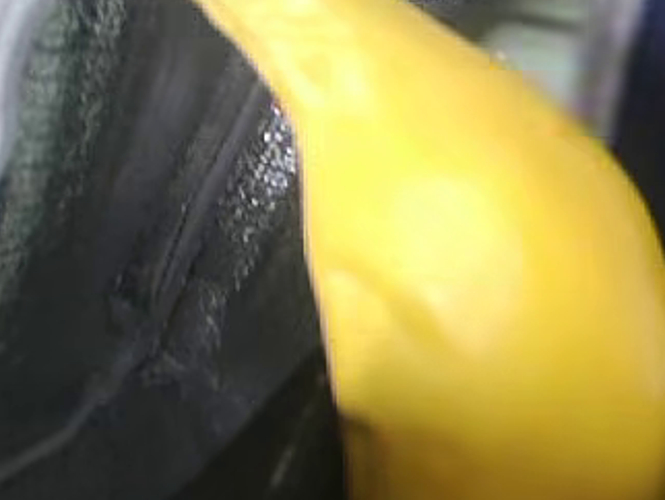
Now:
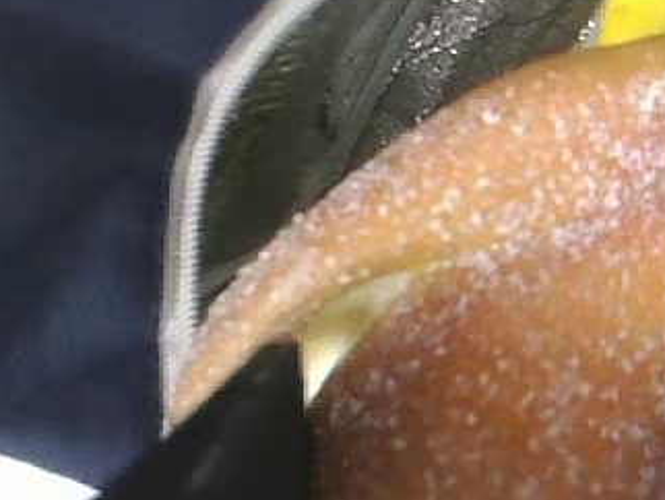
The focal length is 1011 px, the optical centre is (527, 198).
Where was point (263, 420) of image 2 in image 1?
on the gripper
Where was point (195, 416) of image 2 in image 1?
on the gripper
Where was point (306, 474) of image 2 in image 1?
on the gripper
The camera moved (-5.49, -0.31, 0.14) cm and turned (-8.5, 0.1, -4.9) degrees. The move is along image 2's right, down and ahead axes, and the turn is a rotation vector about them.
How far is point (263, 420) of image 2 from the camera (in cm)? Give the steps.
In image 1: it moves with the camera, so can't triangulate
Depth: about 10.1 cm
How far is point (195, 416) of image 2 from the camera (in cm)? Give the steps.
In image 1: it moves with the camera, so can't triangulate
Depth: about 9.8 cm
